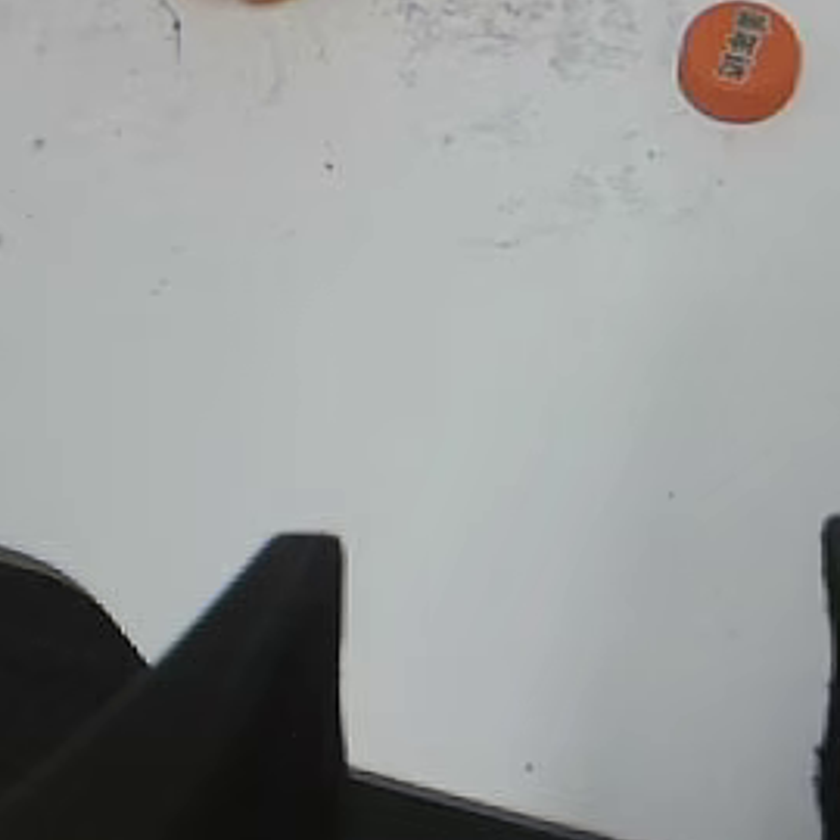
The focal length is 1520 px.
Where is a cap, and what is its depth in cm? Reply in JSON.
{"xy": [742, 63], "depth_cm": 35.7}
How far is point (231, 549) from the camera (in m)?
0.314
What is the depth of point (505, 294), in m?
0.341
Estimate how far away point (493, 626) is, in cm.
30.8
